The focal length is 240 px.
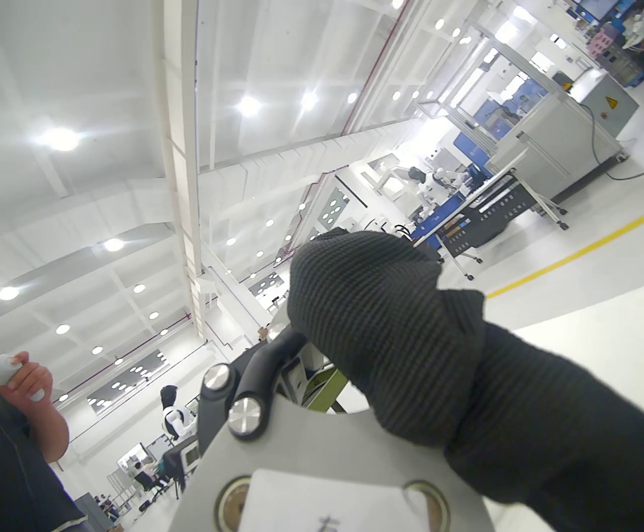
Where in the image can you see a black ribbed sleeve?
(402,343)

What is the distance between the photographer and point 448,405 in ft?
0.19
